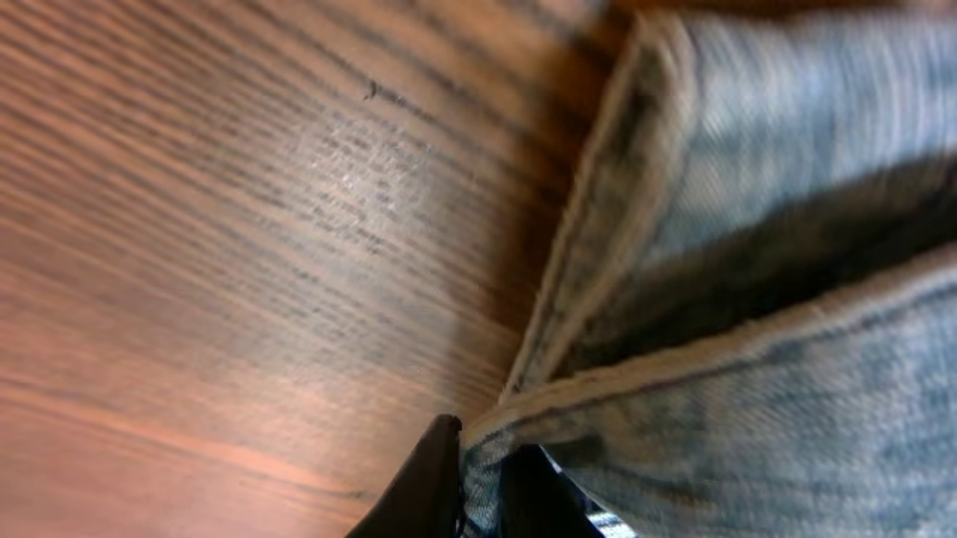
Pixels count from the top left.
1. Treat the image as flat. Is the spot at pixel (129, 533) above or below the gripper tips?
In the image, the spot at pixel (129, 533) is below the gripper tips.
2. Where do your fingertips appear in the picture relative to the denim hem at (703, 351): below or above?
The fingertips appear below the denim hem at (703, 351) in the picture.
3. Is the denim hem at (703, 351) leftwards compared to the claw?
No
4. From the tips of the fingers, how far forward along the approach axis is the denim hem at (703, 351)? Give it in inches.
Looks like 0.3 in.
